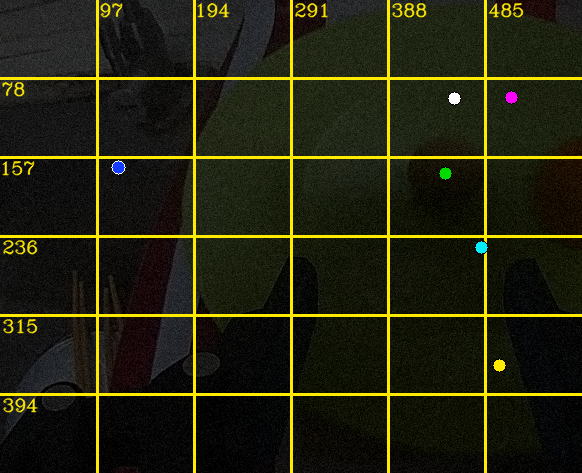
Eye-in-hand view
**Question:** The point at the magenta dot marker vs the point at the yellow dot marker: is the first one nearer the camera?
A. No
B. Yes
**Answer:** A

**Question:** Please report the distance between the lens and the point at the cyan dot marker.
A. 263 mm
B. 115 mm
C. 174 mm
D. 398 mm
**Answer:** C

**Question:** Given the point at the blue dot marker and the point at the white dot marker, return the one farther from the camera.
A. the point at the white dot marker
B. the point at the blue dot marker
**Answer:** B

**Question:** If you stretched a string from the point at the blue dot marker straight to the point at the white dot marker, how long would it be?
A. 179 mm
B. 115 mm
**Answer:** A

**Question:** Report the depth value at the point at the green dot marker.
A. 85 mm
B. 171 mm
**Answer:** B

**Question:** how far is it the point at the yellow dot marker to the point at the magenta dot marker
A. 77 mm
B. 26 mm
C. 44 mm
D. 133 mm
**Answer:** D

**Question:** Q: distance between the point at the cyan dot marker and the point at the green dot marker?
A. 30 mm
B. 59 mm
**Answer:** A

